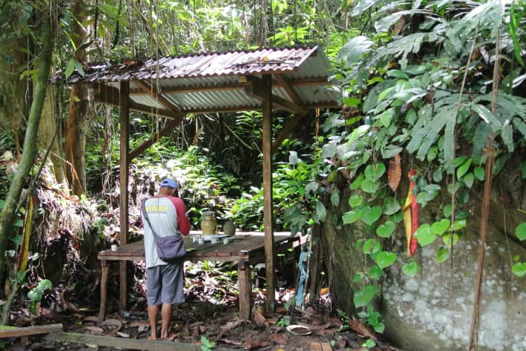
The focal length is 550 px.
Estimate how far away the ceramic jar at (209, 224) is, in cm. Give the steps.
Endpoints: (208, 210), (208, 236)
Actual span: about 32.9 cm
Apparent span = 236 - 210 = 26 px
Depth = focal length * actual span / apparent span = 550 * 32.9 / 26 = 696.0 cm
